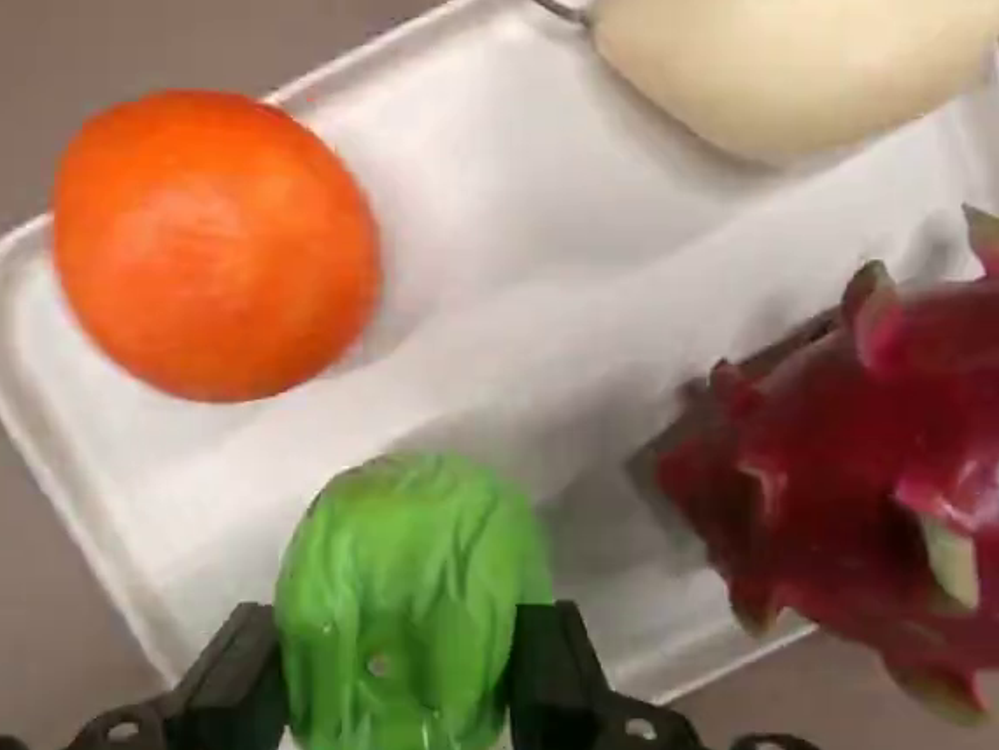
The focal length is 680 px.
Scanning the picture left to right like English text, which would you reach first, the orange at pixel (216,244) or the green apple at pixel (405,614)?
the orange

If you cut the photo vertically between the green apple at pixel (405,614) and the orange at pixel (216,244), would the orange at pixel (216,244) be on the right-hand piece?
no

